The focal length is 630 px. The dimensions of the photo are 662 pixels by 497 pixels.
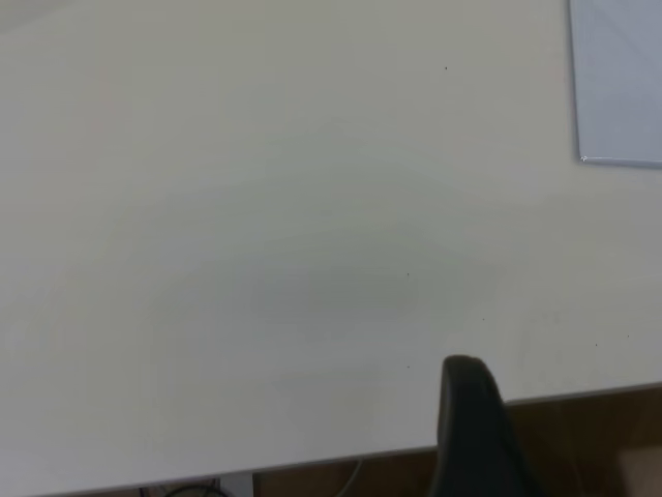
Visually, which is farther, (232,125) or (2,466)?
(232,125)

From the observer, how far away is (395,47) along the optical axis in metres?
0.60

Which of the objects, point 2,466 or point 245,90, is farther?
point 245,90

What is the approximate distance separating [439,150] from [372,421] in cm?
24.2

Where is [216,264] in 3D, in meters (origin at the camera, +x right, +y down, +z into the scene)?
(-0.098, 0.007, 0.513)

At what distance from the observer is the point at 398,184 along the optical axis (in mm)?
540

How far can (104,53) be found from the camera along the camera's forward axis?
613mm

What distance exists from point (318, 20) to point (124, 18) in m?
0.19

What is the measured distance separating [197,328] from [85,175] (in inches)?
7.08

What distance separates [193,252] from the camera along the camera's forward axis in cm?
51.8

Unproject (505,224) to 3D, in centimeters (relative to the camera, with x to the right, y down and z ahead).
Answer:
(13.7, -2.6, 52.1)

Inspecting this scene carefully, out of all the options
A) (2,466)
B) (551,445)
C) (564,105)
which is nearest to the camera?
(2,466)

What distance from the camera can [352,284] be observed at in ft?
1.65

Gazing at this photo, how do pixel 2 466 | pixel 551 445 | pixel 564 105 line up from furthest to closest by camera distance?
pixel 551 445 > pixel 564 105 > pixel 2 466

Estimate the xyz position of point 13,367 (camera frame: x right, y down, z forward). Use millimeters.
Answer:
(-244, 84, 483)

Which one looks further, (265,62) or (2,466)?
(265,62)

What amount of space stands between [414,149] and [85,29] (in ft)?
1.14

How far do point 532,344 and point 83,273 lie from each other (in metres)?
0.36

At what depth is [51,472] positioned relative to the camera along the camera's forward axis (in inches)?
17.61

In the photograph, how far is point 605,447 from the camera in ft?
3.85

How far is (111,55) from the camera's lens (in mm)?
612

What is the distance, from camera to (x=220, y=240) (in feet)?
1.71

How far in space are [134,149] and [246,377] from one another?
9.24 inches
